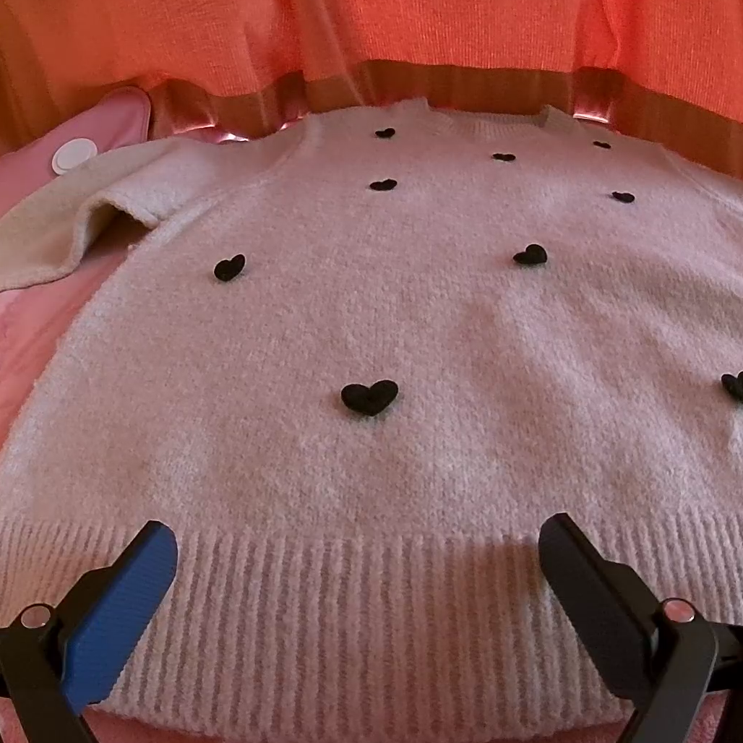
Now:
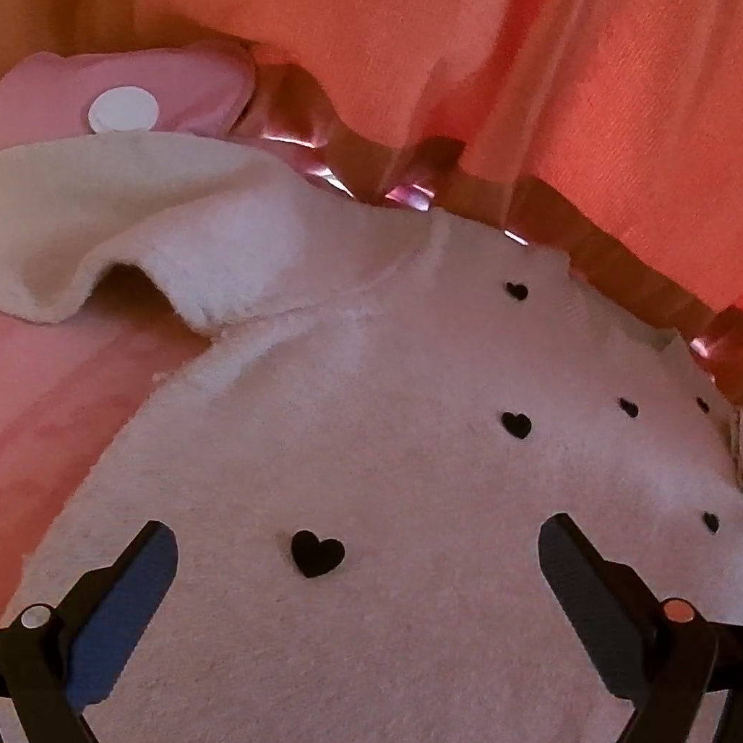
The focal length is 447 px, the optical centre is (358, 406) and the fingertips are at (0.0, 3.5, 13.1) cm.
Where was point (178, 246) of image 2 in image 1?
[125, 186]
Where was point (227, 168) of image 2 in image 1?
[151, 155]
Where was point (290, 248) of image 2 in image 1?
[205, 175]
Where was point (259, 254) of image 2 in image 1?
[181, 181]
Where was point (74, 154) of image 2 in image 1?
[48, 192]
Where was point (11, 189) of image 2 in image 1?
[14, 234]
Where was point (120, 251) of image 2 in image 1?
[92, 199]
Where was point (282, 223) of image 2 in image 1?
[195, 165]
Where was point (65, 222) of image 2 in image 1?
[58, 230]
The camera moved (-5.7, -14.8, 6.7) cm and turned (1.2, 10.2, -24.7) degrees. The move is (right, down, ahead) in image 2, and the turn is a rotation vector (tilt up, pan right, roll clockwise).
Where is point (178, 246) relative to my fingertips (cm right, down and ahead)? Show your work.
Match in image 1: (125, 186)
Lens distortion: too large to triangulate
Depth ≈ 16.3 cm
Right of the camera ≈ -7.3 cm
Down from the camera ≈ -6.5 cm
From the fingertips = (right, down, depth) - fingertips = (-7.3, -6.5, 16.3) - (0.0, 3.5, 13.1) = (-7.3, -10.0, 3.2) cm
Between the fingers? no
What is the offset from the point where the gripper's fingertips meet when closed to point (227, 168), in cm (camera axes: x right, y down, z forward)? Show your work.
Match in image 1: (151, 155)
Lens distortion: too large to triangulate
Depth ≈ 21.2 cm
Right of the camera ≈ -7.2 cm
Down from the camera ≈ -13.0 cm
From the fingertips = (right, down, depth) - fingertips = (-7.2, -13.0, 21.2) - (0.0, 3.5, 13.1) = (-7.2, -16.5, 8.1) cm
Between the fingers? no
